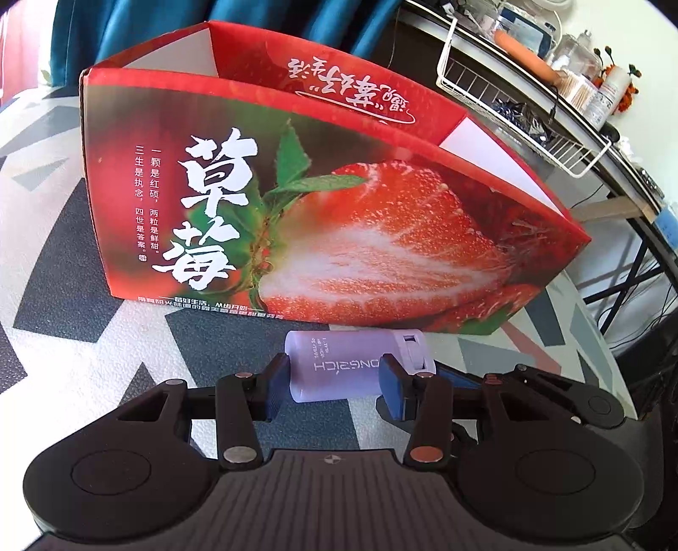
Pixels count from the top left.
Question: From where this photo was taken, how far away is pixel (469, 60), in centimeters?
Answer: 50.5 centimeters

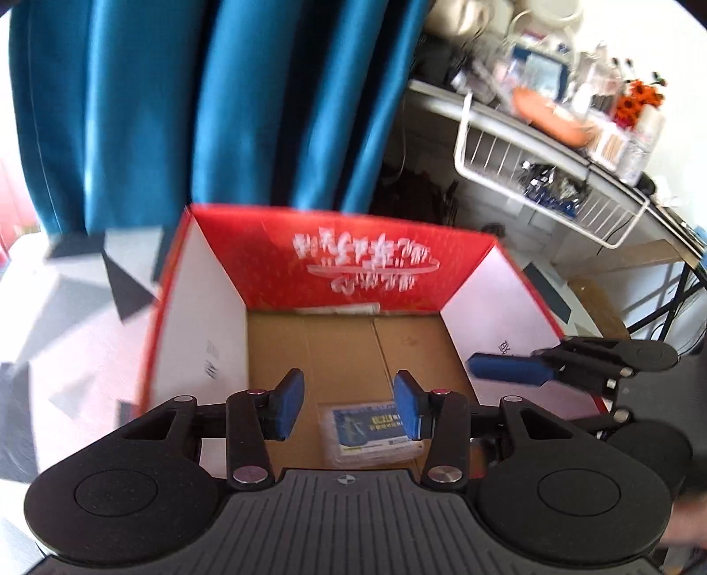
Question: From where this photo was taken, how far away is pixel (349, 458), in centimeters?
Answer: 23.0 centimeters

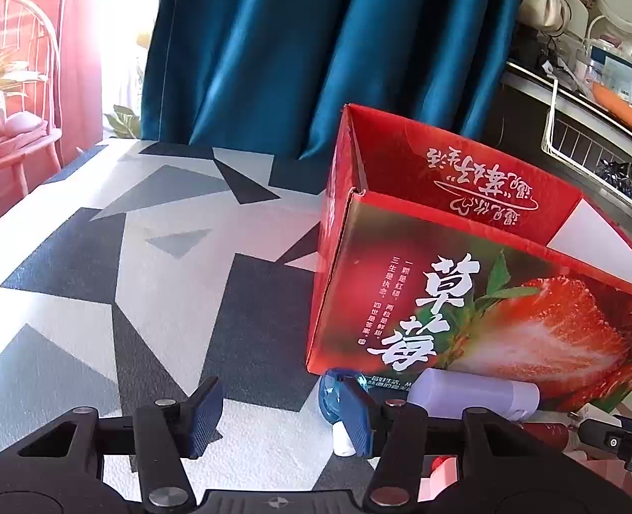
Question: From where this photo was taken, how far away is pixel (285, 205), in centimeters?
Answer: 42.3 centimeters

